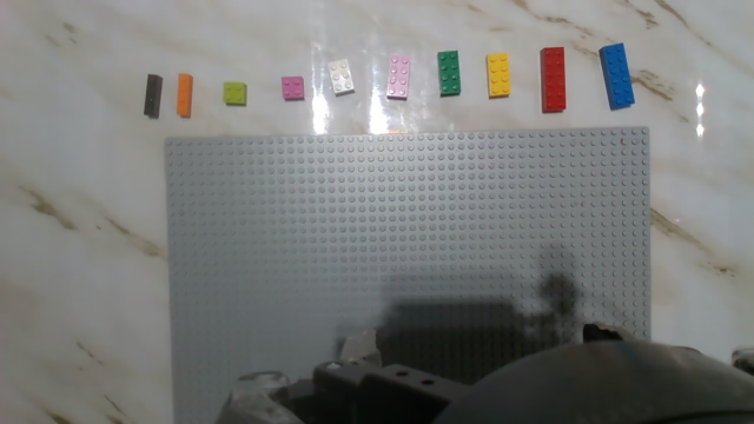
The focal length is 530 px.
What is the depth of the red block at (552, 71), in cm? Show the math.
Physical size ≈ 4.9 cm
Opposite edges: (551, 47), (554, 111)
Size in pixels = √((554 − 551)² + (111 − 47)²) = 64 px
Distance from the camera = focal length × physical size / size in pixels = 530 × 4.9 / 64 = 40.6 cm
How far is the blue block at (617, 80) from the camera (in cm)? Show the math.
Physical size ≈ 4.9 cm
Opposite edges: (610, 45), (623, 107)
Size in pixels = √((623 − 610)² + (107 − 45)²) = 63 px
Distance from the camera = focal length × physical size / size in pixels = 530 × 4.9 / 63 = 41.2 cm
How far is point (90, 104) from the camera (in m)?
0.424
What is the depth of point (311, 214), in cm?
42.5
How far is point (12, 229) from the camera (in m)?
0.425
